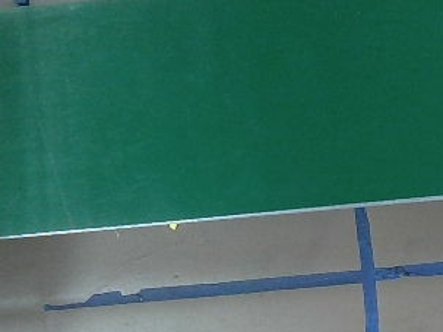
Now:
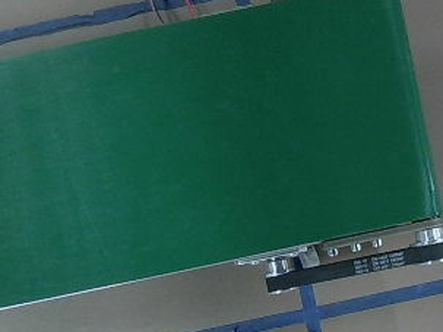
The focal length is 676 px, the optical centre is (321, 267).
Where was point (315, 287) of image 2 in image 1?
out of view
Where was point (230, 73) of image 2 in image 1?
out of view
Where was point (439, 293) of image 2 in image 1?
out of view
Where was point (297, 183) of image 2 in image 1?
out of view
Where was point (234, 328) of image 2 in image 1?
out of view
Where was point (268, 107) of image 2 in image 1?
out of view
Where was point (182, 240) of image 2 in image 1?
out of view
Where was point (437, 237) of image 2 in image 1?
out of view
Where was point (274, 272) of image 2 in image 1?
out of view
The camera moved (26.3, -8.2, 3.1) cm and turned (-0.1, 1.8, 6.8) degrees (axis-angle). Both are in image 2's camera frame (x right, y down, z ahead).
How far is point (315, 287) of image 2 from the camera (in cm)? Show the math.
Match in image 1: out of view, so can't triangulate
Depth ≈ 49.5 cm
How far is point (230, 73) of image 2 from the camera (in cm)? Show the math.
Match in image 1: out of view, so can't triangulate
Depth ≈ 41.7 cm
